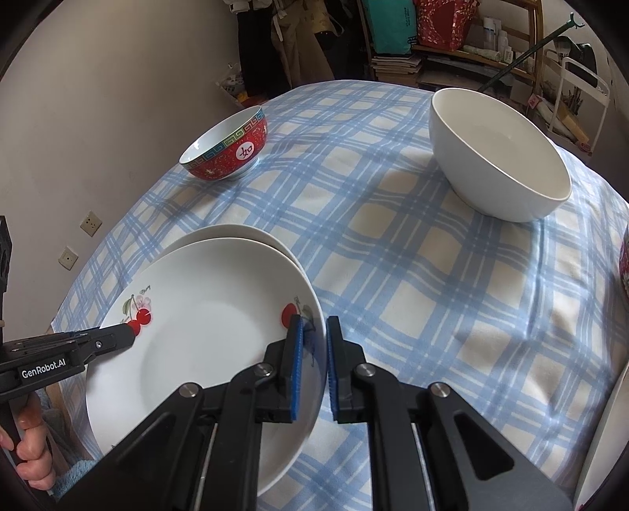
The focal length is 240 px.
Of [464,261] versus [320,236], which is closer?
[464,261]

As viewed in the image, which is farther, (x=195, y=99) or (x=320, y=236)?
(x=195, y=99)

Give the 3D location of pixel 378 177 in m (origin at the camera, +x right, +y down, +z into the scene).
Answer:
(0.056, -0.073, 0.197)

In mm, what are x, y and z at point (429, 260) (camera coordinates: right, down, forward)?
(77, -1, 148)

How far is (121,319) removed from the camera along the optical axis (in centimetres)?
15.0

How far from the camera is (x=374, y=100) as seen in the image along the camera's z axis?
0.965 feet

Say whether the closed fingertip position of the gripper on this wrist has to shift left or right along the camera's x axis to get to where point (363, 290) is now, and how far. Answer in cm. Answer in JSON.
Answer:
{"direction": "right", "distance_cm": 3.0}

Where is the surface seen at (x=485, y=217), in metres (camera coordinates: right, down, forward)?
(0.138, -0.035, 0.156)

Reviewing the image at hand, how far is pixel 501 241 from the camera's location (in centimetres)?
14.3

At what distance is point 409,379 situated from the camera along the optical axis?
117mm

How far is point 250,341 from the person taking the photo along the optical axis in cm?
14.6

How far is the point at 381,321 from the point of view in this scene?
0.14 meters

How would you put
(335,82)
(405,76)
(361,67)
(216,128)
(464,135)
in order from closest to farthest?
(464,135), (216,128), (335,82), (405,76), (361,67)

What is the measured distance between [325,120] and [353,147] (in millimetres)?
90

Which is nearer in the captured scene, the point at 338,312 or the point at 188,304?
the point at 338,312

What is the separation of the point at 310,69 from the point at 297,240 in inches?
38.33

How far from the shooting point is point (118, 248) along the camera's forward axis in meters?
0.27

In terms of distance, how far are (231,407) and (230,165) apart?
0.716 ft

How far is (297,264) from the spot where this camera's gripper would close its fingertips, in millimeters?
38

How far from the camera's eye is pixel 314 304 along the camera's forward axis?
120 mm

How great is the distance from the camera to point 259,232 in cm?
16.1

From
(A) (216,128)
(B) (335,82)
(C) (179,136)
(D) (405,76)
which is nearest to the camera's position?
(A) (216,128)

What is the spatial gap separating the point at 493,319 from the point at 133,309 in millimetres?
266

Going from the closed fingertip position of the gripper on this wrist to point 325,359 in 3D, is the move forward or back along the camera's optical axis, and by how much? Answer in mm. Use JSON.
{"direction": "back", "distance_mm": 28}

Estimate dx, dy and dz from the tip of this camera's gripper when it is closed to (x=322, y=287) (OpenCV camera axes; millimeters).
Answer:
(5, -19, 29)

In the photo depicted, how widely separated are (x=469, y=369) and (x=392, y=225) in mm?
112

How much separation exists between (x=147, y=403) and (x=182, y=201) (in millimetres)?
225
